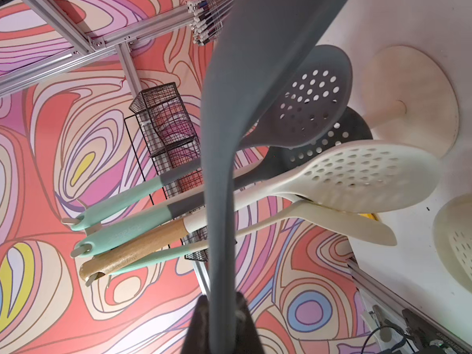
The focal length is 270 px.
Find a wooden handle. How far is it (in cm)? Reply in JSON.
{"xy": [109, 261], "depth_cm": 27.7}
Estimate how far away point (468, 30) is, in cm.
23.6
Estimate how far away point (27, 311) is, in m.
0.683
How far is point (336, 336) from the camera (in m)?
0.700
